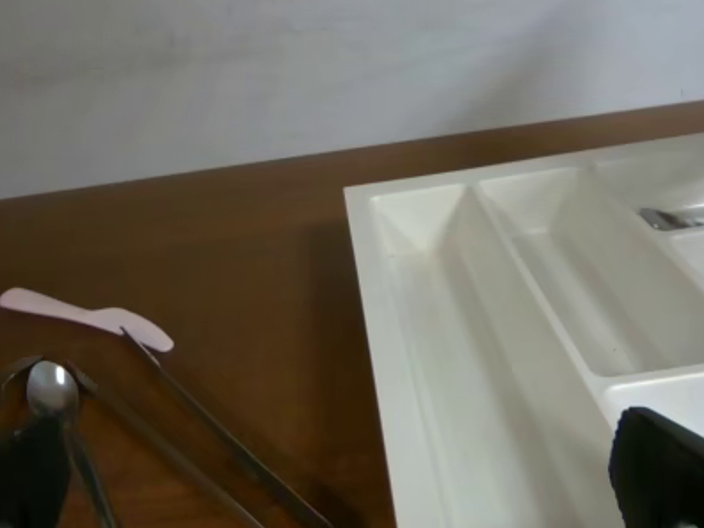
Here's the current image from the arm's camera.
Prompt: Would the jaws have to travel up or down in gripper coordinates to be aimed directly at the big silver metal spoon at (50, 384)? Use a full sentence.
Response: To aim directly at the big silver metal spoon at (50, 384), the end effector must shift, in its own frame, down.

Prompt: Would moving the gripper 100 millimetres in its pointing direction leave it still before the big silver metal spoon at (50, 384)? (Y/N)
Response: Y

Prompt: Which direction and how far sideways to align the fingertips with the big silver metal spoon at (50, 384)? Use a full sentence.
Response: For the fingers to line up with the big silver metal spoon at (50, 384), the hand should shift 6.9 inches to the left.

